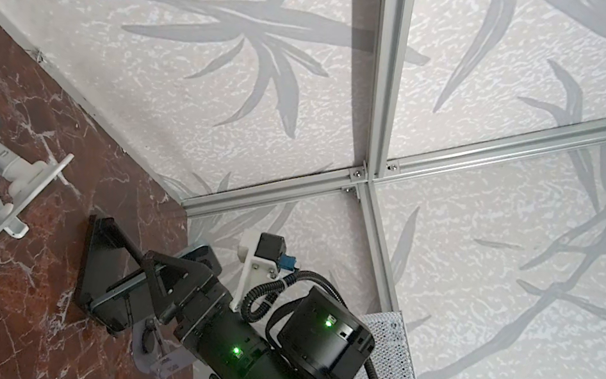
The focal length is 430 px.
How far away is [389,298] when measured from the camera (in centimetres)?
81.2

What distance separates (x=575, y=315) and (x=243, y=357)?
2.111 ft

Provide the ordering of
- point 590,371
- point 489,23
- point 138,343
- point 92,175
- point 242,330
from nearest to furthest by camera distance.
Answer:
point 242,330, point 92,175, point 138,343, point 489,23, point 590,371

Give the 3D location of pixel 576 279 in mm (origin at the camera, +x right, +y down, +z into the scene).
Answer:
(436, 146, 828)

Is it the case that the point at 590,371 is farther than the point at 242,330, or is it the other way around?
the point at 590,371

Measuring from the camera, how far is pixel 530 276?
2.740ft

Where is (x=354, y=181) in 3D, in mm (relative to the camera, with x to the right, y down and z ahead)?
(88, -10, 885)

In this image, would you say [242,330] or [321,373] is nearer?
[321,373]

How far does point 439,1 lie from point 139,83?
14.81 inches

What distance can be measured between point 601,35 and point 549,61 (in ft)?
0.185

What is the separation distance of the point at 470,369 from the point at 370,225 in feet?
0.910

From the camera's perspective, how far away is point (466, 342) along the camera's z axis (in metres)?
0.804

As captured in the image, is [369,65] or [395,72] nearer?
[395,72]

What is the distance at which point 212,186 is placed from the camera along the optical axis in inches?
34.64

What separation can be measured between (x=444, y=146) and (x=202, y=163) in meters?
0.453

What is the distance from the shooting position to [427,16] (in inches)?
22.76

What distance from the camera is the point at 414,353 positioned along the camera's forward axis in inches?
31.51

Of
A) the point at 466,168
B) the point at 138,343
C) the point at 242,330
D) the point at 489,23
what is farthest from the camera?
the point at 466,168

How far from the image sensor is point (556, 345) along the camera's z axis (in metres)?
0.794

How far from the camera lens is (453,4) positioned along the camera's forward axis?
570 mm

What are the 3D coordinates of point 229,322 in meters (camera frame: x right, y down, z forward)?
(-0.073, 0.121, 0.403)

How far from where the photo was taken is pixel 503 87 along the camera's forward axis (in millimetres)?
748

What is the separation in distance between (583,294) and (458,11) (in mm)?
510
